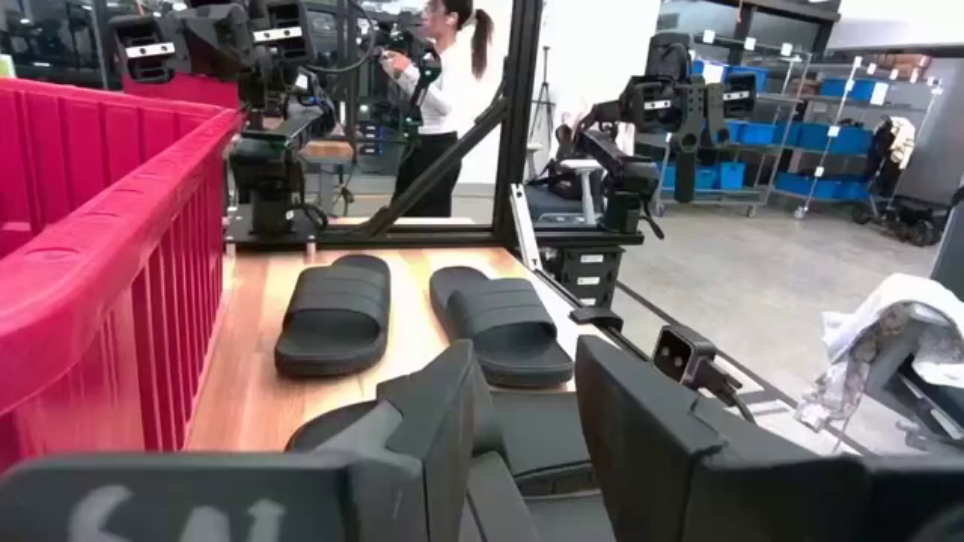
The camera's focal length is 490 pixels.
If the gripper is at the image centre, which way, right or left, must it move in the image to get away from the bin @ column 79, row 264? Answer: Right
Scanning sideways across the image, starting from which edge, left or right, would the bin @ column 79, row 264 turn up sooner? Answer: Left
